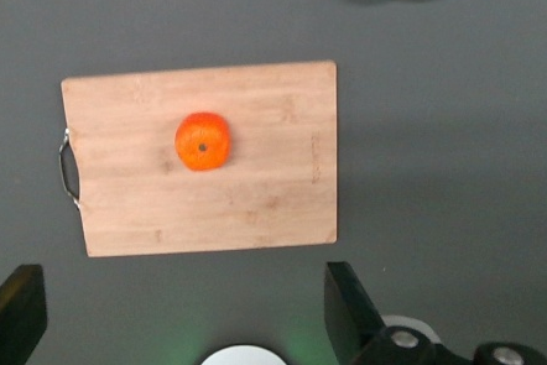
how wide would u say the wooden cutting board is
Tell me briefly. 32.7 centimetres
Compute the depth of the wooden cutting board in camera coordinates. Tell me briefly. Estimated at 60.9 centimetres.
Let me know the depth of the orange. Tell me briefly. Somewhere near 53.5 centimetres.
